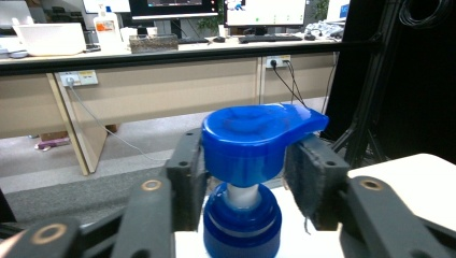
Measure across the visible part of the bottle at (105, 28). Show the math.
True size ≈ 11.4 cm
Edge pixels: (96, 30), (118, 26)
Apparent size = √((118 − 96)² + (30 − 26)²) = 22 px
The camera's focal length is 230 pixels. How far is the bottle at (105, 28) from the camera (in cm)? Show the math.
Distance from the camera = focal length × true size ÷ apparent size = 230 × 11.4 ÷ 22 = 119.2 cm
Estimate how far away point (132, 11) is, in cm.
156.1
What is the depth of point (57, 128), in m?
1.361
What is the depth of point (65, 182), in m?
1.484
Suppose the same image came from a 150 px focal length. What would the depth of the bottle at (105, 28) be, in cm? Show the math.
Distance from the camera = focal length × true size ÷ apparent size = 150 × 11.4 ÷ 22 = 77.7 cm
